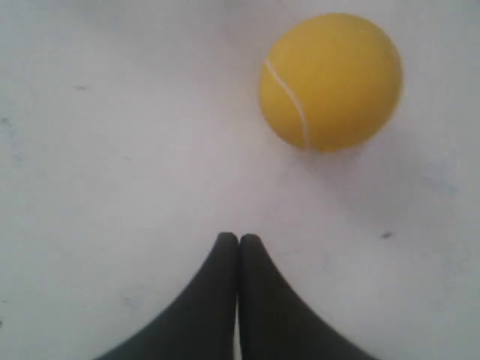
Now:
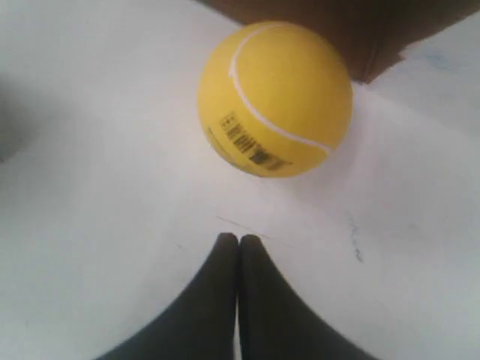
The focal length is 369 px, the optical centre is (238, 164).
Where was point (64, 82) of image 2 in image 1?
out of view
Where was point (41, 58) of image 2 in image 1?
out of view
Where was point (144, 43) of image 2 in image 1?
out of view
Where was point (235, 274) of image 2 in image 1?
on the gripper
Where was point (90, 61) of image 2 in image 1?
out of view
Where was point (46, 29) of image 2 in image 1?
out of view
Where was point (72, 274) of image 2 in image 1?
out of view
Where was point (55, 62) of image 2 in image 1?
out of view
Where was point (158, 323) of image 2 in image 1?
on the gripper
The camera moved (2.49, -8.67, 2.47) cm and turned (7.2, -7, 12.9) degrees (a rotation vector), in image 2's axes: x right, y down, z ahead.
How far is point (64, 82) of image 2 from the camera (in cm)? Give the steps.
Same point in image 1: out of view, so can't triangulate
Estimated depth ≈ 15.7 cm
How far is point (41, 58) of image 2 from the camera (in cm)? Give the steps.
Same point in image 1: out of view, so can't triangulate
Estimated depth ≈ 15.7 cm
